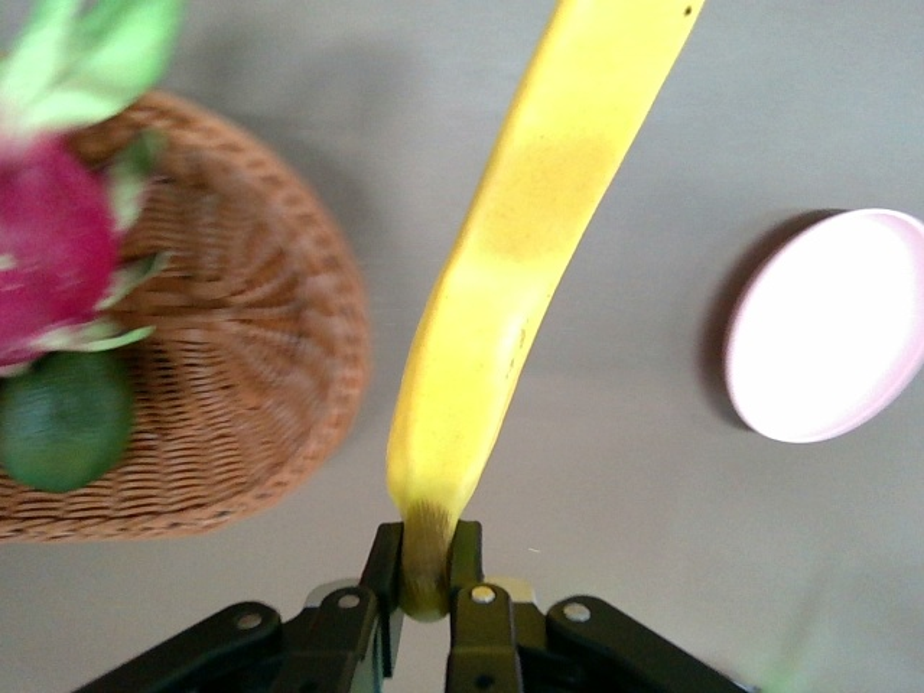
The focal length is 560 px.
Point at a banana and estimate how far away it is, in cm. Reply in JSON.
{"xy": [604, 57], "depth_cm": 13.5}
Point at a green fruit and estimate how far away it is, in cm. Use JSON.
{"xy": [65, 410], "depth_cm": 28.1}
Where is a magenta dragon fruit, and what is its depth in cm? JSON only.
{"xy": [78, 65], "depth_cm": 22.1}
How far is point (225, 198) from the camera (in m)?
0.309
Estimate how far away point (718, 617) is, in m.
0.579
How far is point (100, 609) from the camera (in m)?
0.409
